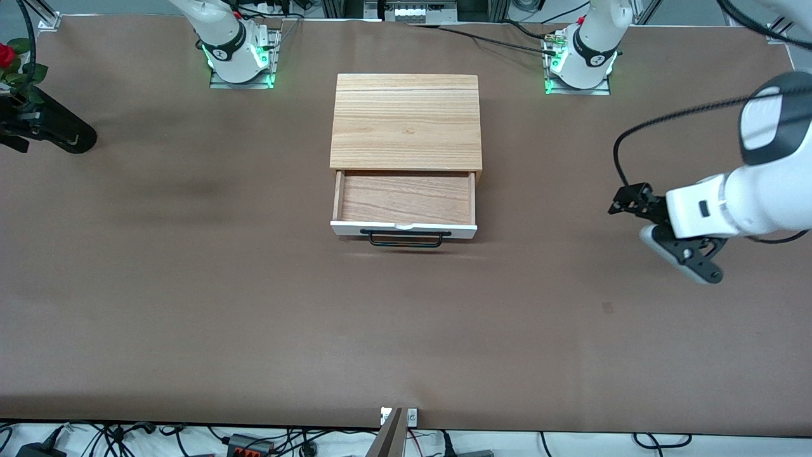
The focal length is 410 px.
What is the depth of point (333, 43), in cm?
131.8
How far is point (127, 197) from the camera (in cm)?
115.0
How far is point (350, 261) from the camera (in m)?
1.092
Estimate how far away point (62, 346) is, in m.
1.020
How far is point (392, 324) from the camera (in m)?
1.035
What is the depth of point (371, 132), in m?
0.967
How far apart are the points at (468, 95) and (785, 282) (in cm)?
94.4
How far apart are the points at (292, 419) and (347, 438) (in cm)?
13.6
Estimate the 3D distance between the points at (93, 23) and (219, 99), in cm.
53.1
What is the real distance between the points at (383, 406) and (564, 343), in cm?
46.7
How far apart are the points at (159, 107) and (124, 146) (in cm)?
15.4
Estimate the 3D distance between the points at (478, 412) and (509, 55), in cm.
104.3
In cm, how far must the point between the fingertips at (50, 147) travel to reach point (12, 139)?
4.8
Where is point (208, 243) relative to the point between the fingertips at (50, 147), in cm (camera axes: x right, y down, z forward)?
6.0, 17.4, 42.1
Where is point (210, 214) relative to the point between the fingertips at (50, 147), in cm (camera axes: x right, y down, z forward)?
5.2, 9.5, 44.9
